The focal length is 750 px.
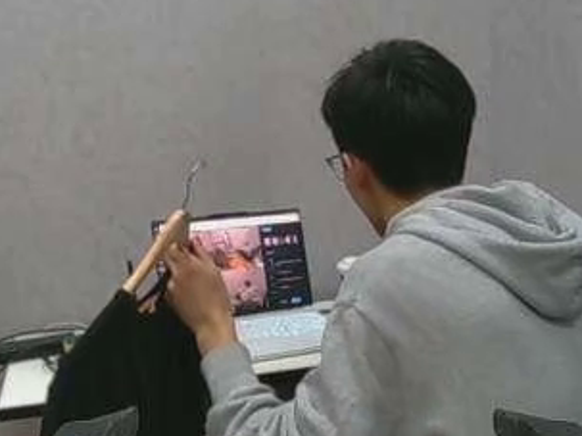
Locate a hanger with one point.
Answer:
[156,256]

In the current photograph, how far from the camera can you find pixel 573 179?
1.690m

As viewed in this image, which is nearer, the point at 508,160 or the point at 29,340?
the point at 29,340

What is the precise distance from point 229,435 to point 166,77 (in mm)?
1077

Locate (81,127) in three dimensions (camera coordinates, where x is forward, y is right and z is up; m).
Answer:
(1.724, -0.476, 0.205)

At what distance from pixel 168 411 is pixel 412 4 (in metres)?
1.299

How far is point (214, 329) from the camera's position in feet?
3.242

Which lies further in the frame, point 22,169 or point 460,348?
point 22,169

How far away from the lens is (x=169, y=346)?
1.000 metres

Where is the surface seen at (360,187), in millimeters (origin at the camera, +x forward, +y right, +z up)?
(995, 91, 39)

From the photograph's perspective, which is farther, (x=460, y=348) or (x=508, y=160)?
(x=508, y=160)

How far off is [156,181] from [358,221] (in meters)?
0.513

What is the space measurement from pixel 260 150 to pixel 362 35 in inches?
14.92

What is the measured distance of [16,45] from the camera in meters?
1.671

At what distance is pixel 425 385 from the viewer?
2.687ft

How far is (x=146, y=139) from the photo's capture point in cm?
176.6

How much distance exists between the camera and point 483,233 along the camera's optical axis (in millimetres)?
858

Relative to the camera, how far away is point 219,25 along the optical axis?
1788 mm
